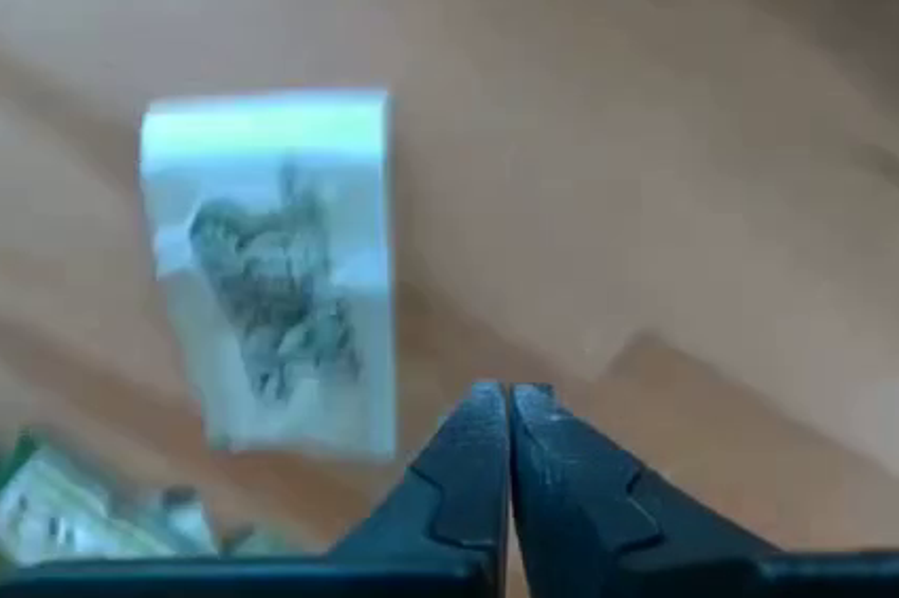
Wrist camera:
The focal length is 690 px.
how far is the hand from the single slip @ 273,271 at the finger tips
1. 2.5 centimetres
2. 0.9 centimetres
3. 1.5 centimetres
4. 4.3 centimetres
4.
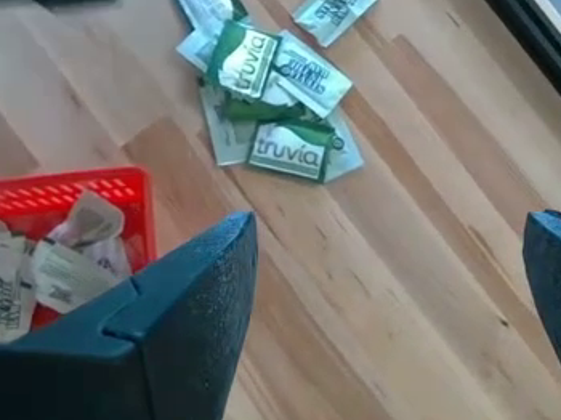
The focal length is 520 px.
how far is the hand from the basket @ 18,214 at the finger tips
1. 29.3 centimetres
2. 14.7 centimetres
1.
